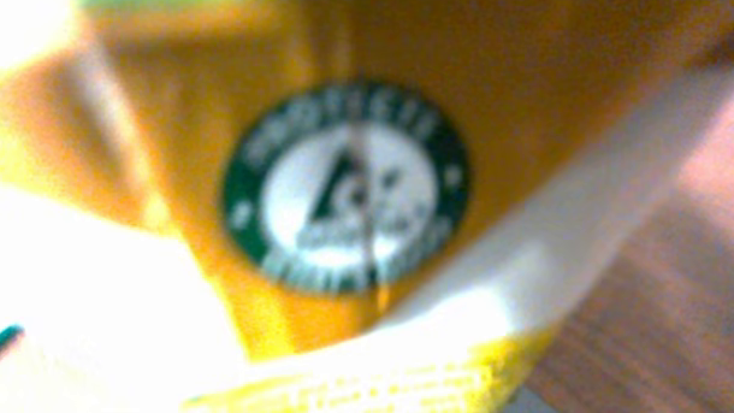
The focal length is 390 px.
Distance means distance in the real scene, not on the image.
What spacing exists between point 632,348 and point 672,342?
0.51 inches

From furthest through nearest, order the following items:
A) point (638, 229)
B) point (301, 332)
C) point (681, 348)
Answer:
point (638, 229) > point (681, 348) > point (301, 332)

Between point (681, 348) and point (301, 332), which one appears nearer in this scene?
point (301, 332)

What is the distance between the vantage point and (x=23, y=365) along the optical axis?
0.193 m

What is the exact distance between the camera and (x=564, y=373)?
0.448 ft

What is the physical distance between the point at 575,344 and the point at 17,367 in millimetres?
256

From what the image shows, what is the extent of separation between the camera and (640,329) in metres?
0.139

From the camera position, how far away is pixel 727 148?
171mm

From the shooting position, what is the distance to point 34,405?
17.9 cm

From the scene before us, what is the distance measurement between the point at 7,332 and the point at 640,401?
0.291 metres

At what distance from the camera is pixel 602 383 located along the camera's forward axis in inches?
5.21

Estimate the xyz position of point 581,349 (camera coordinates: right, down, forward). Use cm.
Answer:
(7.7, 5.1, 13.9)

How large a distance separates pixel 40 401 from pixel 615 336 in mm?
247

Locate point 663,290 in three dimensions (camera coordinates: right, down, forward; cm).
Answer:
(11.1, 3.1, 14.4)

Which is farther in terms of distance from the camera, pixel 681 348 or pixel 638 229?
pixel 638 229

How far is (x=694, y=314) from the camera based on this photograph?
13.7cm

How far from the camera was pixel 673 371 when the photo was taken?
0.425 ft

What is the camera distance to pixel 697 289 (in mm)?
142

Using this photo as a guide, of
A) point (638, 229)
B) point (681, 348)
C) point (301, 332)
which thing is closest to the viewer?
point (301, 332)

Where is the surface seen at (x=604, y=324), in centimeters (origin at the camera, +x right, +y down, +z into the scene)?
(8.7, 4.3, 14.3)

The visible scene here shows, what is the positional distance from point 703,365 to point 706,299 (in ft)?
0.081
